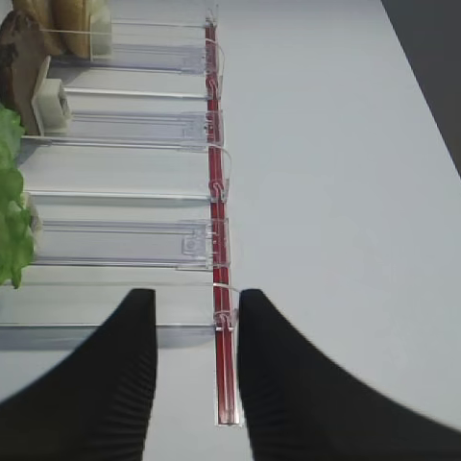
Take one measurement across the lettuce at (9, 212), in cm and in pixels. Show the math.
Actual span: about 9.9 cm
Endpoints: (8, 282), (12, 110)
Span in pixels = sqrt((12 - 8)^2 + (282 - 110)^2) = 172 px
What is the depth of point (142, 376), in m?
0.098
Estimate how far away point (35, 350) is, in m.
0.282
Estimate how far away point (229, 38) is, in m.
0.487
